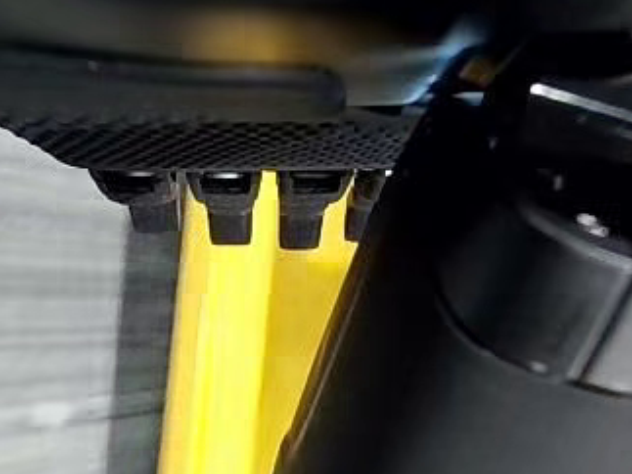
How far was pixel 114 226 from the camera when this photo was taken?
0.775 m

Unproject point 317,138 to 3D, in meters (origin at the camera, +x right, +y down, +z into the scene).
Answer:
(0.000, -0.016, 0.097)

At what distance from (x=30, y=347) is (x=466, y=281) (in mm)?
742

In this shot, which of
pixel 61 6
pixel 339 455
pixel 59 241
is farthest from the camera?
pixel 59 241

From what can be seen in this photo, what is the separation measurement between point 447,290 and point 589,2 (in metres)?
0.031

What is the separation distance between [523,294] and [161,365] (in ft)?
2.845

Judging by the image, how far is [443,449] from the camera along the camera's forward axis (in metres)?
0.074

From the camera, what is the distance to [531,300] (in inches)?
2.51

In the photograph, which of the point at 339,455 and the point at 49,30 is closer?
the point at 49,30

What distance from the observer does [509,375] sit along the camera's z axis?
0.068 m

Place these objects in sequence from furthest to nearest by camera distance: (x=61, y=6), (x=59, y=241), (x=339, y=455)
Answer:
(x=59, y=241) → (x=339, y=455) → (x=61, y=6)

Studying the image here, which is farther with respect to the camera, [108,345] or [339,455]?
[108,345]

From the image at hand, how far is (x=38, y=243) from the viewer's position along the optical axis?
2.267 ft

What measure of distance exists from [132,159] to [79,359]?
726 millimetres

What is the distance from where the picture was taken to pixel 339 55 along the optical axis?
0.063m

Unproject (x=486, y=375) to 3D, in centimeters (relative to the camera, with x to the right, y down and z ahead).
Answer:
(1.9, 1.6, 6.9)

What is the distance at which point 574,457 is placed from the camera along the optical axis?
7.1 centimetres

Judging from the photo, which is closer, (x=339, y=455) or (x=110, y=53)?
(x=110, y=53)

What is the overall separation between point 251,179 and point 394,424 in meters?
0.121

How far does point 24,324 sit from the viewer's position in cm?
68.6

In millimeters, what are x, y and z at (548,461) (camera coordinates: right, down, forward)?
(28, 27, 71)

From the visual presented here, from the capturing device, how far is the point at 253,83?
68mm
